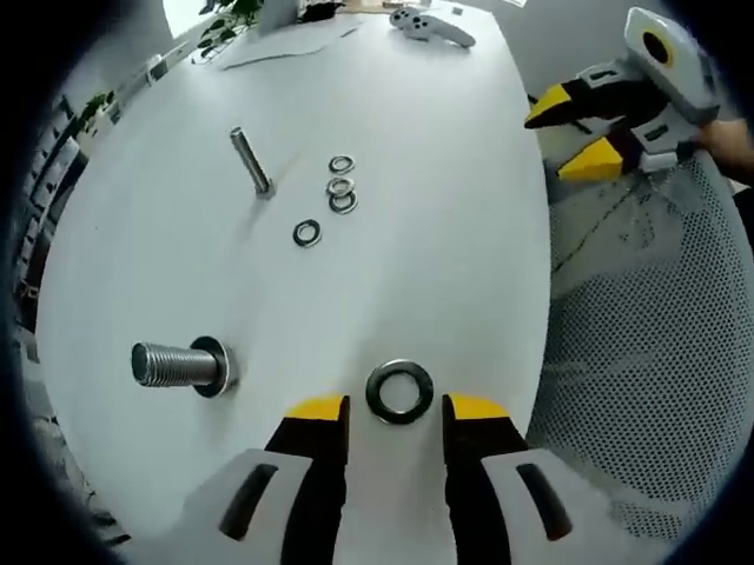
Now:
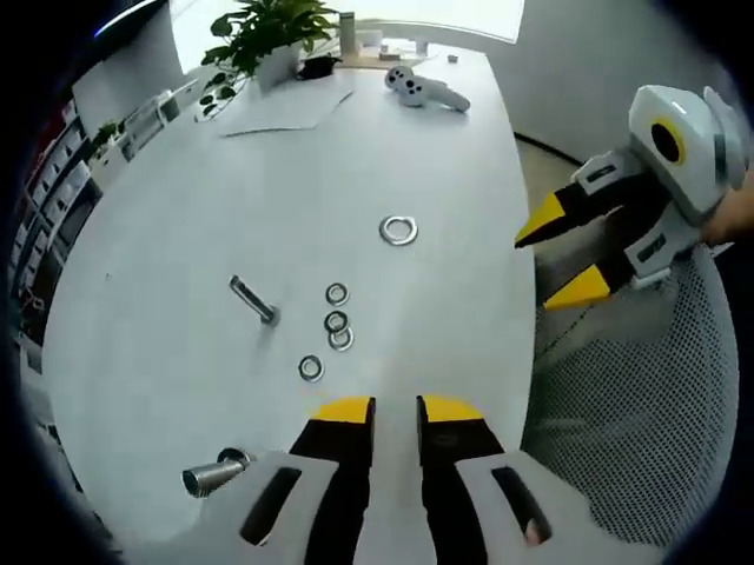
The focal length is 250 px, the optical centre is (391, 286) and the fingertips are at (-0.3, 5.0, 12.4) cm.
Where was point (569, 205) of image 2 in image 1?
[575, 95]
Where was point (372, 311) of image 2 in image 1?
[377, 193]
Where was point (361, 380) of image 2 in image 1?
[362, 259]
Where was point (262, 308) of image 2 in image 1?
[259, 176]
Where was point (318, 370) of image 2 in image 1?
[316, 233]
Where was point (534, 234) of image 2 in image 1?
[542, 116]
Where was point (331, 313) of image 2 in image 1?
[334, 179]
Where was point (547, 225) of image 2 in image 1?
[554, 107]
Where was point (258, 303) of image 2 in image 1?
[257, 167]
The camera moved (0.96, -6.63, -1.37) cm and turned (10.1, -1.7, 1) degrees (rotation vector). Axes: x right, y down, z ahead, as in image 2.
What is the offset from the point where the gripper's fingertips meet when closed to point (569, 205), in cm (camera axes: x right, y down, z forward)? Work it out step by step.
Match in image 1: (575, 95)
Lens distortion: too large to triangulate
Depth by eye ~ 13.5 cm
Right of the camera ~ 12.4 cm
Down from the camera ~ -5.7 cm
From the fingertips = (right, down, depth) - fingertips = (12.4, -5.7, 13.5) - (-0.3, 5.0, 12.4) = (12.7, -10.7, 1.1) cm
If I closed now, would that point be between the fingertips? no
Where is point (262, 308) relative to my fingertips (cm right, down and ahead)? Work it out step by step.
Match in image 1: (259, 176)
Lens distortion: too large to triangulate
Depth by eye ~ 16.8 cm
Right of the camera ~ -9.6 cm
Down from the camera ~ 1.6 cm
From the fingertips = (right, down, depth) - fingertips = (-9.6, 1.6, 16.8) - (-0.3, 5.0, 12.4) = (-9.3, -3.4, 4.4) cm
If I closed now, would that point be between the fingertips? no
